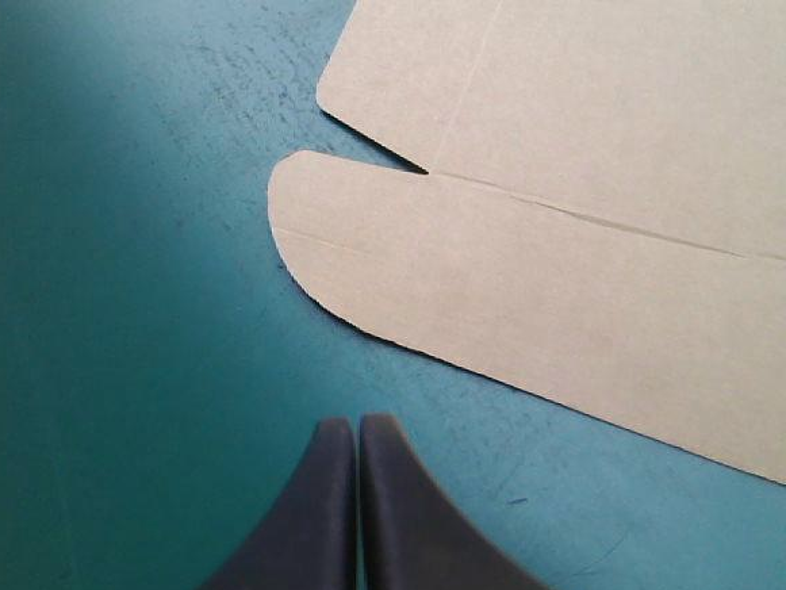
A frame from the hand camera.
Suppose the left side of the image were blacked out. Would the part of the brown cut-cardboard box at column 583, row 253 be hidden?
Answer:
no
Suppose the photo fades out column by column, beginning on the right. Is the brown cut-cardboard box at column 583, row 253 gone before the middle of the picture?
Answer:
yes
